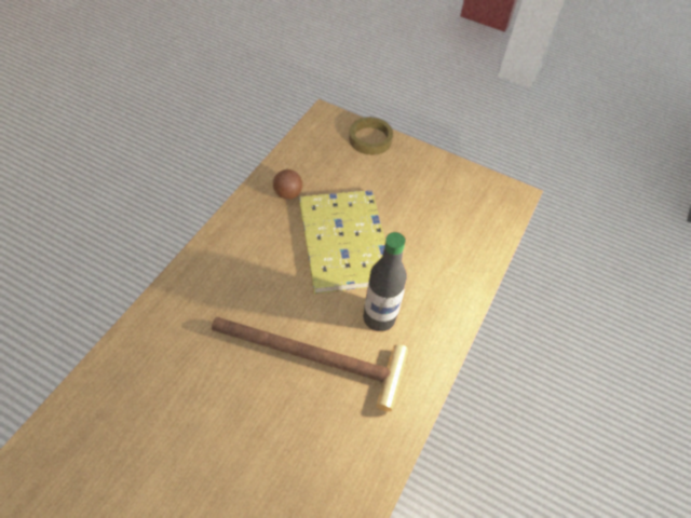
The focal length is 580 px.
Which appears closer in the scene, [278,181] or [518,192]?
[278,181]

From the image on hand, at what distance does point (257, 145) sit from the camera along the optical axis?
230.9 cm

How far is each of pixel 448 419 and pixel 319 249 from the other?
86.2 centimetres

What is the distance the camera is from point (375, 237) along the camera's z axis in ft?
3.641

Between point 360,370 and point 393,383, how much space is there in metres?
0.059

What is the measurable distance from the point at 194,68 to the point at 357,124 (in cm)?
155.3

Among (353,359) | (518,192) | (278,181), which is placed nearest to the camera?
(353,359)

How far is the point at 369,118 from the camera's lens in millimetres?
1297

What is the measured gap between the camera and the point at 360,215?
114.0 centimetres

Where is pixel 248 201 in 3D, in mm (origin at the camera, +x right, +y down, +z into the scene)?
(-196, -117, 1170)

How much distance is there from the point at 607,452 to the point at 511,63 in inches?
66.42

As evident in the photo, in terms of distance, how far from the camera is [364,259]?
42.48 inches

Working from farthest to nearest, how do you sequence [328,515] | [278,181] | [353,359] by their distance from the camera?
[278,181]
[353,359]
[328,515]

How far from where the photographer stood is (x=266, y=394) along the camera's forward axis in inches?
36.90

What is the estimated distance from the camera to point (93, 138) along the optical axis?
2281 mm

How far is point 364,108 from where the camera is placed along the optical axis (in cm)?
247.0

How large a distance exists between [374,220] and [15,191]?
1.602 m

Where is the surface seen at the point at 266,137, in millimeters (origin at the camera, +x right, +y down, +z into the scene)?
(-322, -493, 2336)

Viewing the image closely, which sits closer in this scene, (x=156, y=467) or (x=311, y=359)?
(x=156, y=467)

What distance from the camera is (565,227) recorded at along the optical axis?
214.9cm

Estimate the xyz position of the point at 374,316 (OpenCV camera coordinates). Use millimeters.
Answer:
(49, 98, 977)

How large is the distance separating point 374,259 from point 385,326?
0.467 feet
